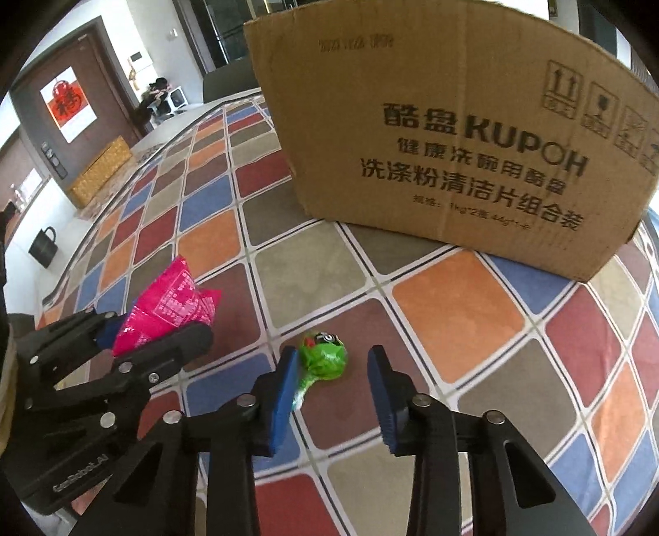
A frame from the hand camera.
(1) Guess how far the point at column 501, row 400 is from the lens.
Solution: around 0.104 m
(2) Guess how far the green lollipop near column 323, row 357 is from the lens.
Solution: around 0.111 m
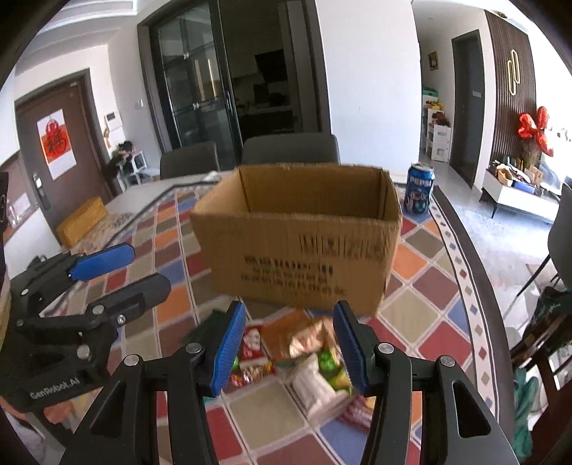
(3) Guess how far the cardboard box near column 304, row 247 is from the lens.
Solution: around 0.214 m
(4) Guess how far the blue soda can near column 418, row 193 is from the lens.
Solution: around 0.397 m
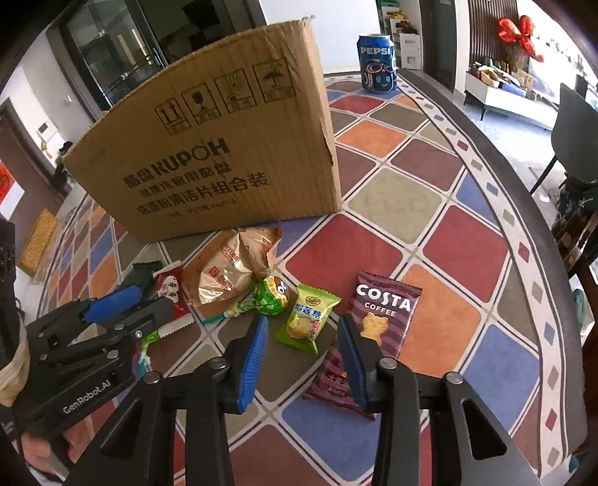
(5) Guess how far the brown KUPOH cardboard box near column 217, row 157 is from the lens.
Solution: around 0.132 m
(6) Guess how far the tan biscuit bag near column 232, row 269 is from the lens.
Solution: around 0.147 m
